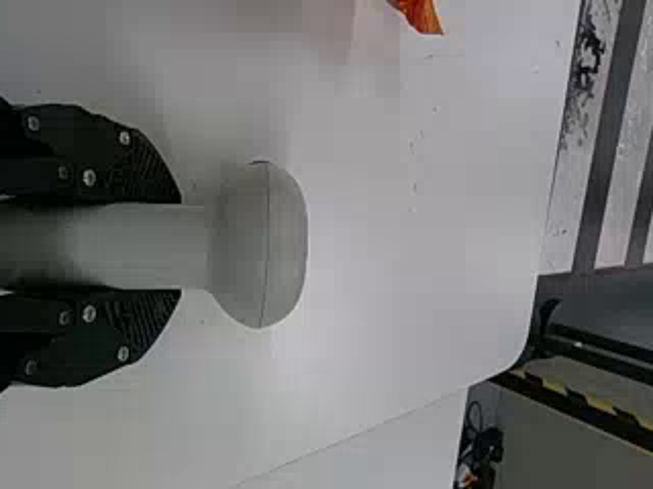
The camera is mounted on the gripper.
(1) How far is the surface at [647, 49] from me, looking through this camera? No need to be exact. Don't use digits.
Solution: Two thousand six hundred six millimetres
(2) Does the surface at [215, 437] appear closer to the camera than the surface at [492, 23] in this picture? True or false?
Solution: True
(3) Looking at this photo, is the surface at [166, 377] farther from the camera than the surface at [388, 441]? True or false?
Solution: False
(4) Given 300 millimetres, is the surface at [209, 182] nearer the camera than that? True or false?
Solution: True
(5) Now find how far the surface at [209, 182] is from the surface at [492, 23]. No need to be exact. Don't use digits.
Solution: Two hundred sixty-six millimetres
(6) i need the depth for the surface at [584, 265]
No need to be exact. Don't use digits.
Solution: Two thousand five hundred seventy-four millimetres
